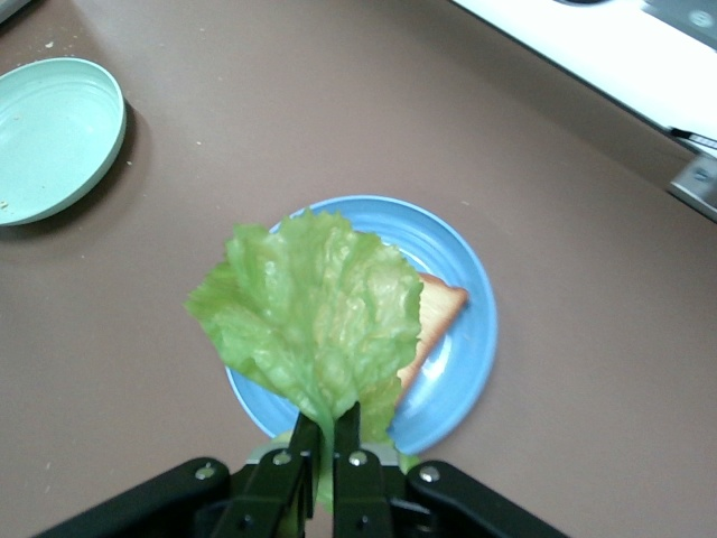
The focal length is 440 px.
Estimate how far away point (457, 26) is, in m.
0.435
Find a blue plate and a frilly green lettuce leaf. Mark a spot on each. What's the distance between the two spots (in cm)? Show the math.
Blue plate: at (461, 336), depth: about 31.3 cm
Frilly green lettuce leaf: at (307, 319), depth: about 14.6 cm
Gap across the image: about 9.5 cm
Depth gap = 31.3 - 14.6 = 16.7 cm
Total distance = sqrt(gap across the image^2 + depth gap^2) = sqrt(9.5^2 + 16.7^2) = 19.2 cm
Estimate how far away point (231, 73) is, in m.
0.450
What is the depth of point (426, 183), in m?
0.373
